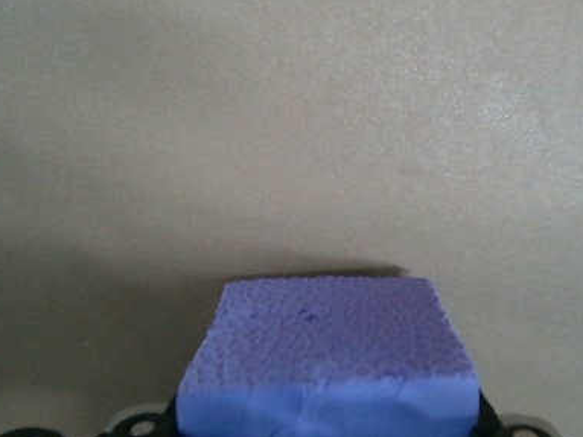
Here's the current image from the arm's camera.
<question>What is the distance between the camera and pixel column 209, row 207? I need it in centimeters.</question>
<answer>around 16.7cm</answer>
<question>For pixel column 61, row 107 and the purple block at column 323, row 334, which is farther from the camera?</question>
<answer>pixel column 61, row 107</answer>
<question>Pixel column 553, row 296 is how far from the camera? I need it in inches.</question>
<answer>around 7.3in</answer>
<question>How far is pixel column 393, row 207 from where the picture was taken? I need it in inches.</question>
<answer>around 6.8in</answer>
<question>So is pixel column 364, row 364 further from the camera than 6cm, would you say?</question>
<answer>yes</answer>
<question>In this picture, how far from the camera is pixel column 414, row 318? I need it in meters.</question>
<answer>around 0.135m</answer>
